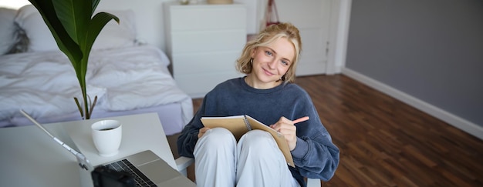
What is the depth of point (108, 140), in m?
1.181
